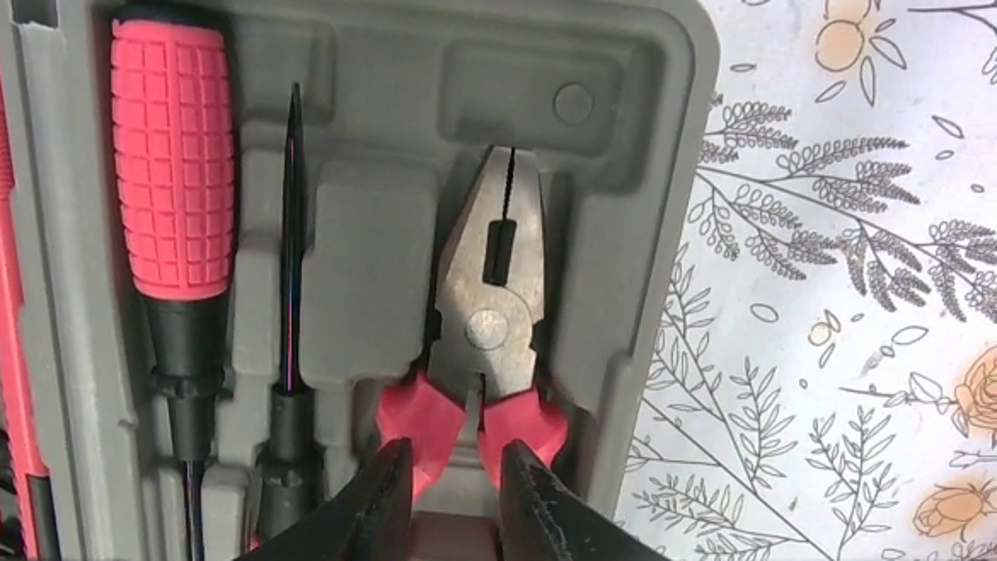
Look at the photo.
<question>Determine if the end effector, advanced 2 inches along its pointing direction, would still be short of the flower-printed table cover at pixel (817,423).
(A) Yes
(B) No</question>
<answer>(B)</answer>
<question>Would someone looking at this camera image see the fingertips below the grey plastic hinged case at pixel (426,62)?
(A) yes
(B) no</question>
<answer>(A)</answer>
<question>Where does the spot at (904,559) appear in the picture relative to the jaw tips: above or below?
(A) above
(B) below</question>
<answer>(B)</answer>
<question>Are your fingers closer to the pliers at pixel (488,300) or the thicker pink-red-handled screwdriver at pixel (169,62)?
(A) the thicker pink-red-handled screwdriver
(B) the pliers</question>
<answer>(B)</answer>
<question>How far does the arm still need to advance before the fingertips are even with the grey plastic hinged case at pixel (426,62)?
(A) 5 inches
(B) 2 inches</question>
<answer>(B)</answer>
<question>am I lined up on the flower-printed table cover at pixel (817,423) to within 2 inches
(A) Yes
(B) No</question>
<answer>(B)</answer>
